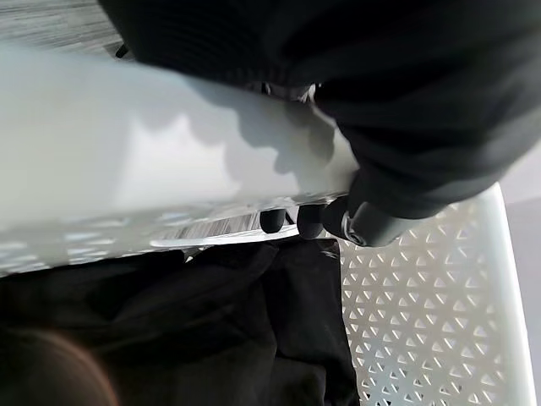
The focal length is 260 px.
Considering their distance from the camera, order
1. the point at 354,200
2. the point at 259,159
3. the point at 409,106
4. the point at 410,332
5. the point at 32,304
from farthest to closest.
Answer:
the point at 410,332
the point at 32,304
the point at 354,200
the point at 259,159
the point at 409,106

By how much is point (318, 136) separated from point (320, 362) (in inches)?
7.87

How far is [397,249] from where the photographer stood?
0.235 m

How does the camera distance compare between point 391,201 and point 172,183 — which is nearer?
point 172,183

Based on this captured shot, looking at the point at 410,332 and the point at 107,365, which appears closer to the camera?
the point at 107,365

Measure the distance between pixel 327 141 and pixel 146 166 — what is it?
60 mm

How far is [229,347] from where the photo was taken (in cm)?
17.7

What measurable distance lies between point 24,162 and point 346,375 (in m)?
0.266

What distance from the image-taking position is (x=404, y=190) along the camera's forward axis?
0.071 m

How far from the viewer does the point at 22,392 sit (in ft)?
0.391

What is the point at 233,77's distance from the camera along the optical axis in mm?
65

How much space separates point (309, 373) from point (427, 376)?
0.100 m

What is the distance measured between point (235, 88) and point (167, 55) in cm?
1.7

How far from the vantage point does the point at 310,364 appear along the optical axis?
213 millimetres

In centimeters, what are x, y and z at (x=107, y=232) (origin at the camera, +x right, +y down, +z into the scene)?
(-4.5, 0.3, 7.1)

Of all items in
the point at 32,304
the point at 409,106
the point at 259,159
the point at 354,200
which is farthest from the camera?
the point at 32,304

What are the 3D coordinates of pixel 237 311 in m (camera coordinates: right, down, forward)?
(-0.028, 0.068, 0.197)

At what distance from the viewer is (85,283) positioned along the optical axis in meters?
0.153

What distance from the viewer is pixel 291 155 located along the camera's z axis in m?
0.081

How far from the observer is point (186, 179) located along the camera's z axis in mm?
62

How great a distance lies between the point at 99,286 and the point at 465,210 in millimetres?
247

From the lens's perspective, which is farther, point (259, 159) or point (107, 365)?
point (107, 365)

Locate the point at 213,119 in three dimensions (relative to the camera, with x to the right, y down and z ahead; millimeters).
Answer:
(-15, -24, 63)
